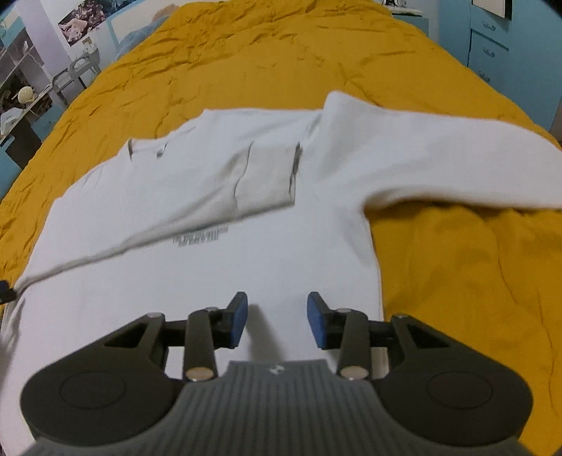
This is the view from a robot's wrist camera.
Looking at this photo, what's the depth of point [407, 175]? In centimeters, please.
around 21 centimeters
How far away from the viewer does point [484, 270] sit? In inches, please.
around 6 inches
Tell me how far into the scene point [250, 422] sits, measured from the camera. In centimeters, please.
around 4 centimeters
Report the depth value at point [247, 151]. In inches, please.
around 12 inches
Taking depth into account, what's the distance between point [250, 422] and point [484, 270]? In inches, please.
around 8 inches
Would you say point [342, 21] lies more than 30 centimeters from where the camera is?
yes
